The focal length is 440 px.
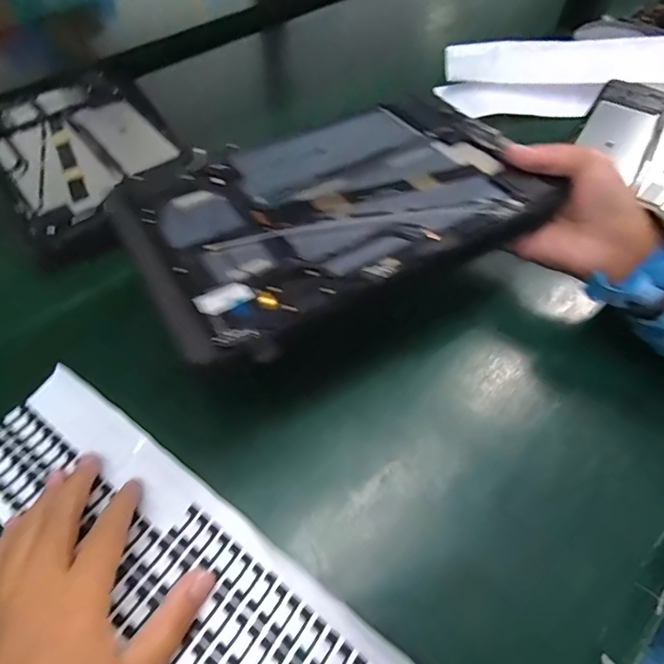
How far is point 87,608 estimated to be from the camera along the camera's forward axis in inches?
7.37

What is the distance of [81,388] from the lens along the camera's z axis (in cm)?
28.0

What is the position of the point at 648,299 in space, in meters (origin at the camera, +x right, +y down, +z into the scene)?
(0.186, -0.019, 0.261)

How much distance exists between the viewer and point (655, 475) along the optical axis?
26.5cm

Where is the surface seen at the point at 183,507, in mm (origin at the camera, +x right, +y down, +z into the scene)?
(-82, 97, 245)

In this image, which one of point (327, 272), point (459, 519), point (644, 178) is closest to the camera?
point (327, 272)

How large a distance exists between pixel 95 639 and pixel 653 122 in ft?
1.882

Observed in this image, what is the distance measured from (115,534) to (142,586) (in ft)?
0.099

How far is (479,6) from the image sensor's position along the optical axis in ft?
3.191

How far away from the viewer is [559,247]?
0.283 m

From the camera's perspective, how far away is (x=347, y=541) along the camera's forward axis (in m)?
0.238

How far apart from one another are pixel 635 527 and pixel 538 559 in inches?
2.35

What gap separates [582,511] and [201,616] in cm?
21.3

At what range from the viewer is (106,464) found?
10.06 inches

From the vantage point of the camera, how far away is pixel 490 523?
0.249m

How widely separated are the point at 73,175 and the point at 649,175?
49.1 centimetres

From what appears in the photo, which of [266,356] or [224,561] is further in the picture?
[224,561]

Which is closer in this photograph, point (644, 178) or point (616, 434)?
point (616, 434)

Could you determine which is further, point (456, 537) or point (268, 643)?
point (456, 537)

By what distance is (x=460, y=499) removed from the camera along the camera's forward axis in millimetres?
256

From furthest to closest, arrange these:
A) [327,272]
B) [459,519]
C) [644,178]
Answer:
[644,178] → [459,519] → [327,272]

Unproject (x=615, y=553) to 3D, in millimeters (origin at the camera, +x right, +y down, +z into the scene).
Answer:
(153, 119, 239)

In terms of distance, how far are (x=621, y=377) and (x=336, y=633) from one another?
24.2 cm
